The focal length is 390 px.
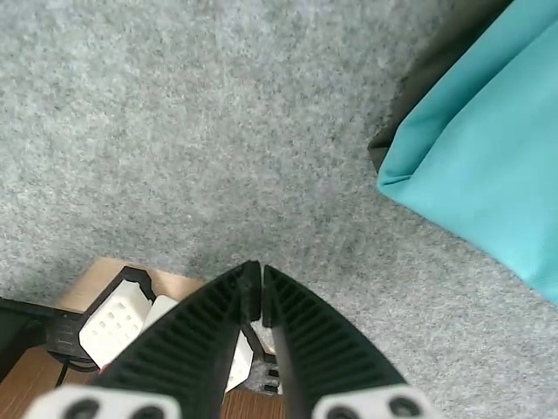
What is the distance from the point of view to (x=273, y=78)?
17.3 cm

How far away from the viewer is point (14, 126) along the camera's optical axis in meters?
0.196

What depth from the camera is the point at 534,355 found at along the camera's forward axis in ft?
0.808

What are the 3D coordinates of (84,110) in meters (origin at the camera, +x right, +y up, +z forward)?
(-0.097, 0.048, 0.189)

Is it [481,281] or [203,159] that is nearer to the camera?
[203,159]

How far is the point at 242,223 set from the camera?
8.40 inches

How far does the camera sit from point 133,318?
0.774 ft

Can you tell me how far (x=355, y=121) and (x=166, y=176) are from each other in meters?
0.099

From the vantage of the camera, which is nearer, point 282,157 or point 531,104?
point 531,104

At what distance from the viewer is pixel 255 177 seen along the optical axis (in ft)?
0.652

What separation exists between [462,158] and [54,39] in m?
0.179

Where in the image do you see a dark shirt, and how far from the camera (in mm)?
(436, 78), 160 mm

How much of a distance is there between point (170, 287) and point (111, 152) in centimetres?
9.3

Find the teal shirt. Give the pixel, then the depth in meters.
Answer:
(480,167), 0.151 meters

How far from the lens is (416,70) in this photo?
165 millimetres

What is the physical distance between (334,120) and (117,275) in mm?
163

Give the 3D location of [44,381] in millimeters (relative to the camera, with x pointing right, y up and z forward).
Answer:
(-176, -123, 284)

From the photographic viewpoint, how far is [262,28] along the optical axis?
16.3cm
